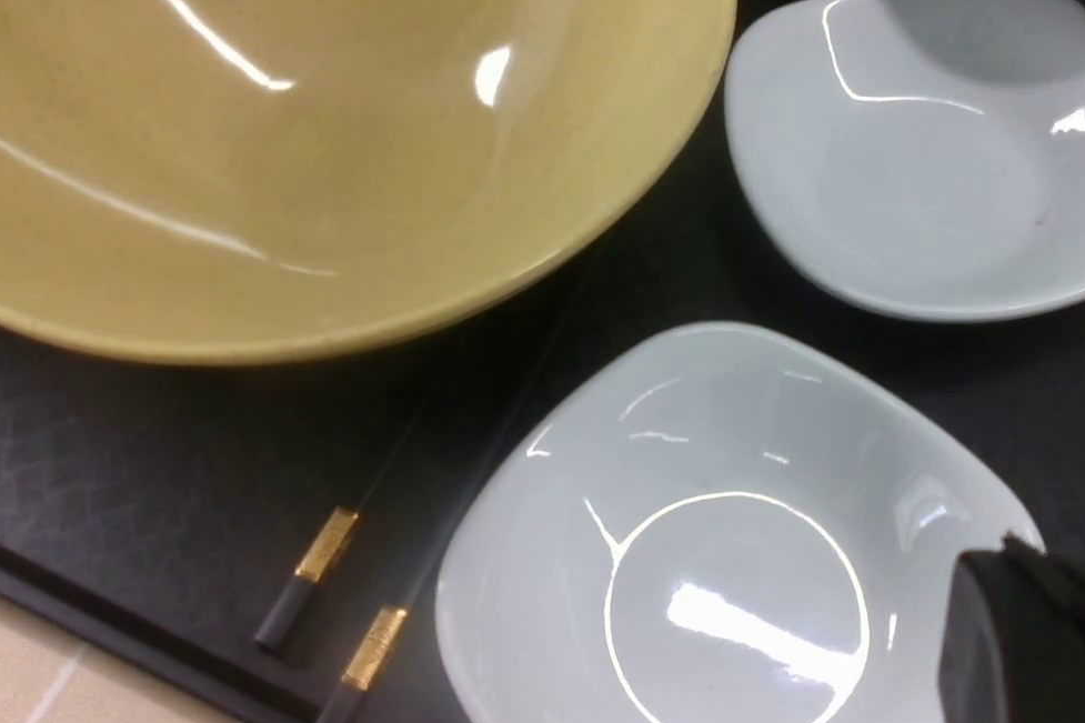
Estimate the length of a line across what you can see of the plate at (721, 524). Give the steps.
Actual size ≈ 13.9 cm
Edge pixels: (455, 534), (1037, 534)
Size in the image = 1037 - 455 = 582 px
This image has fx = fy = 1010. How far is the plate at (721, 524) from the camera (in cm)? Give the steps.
Depth = focal length * actual size / size in the image = 1010 * 13.9 / 582 = 24.1 cm
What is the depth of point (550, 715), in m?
0.232
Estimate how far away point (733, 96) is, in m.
0.297
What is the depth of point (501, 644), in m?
0.236
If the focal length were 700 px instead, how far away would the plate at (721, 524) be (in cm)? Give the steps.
Depth = focal length * actual size / size in the image = 700 * 13.9 / 582 = 16.7 cm
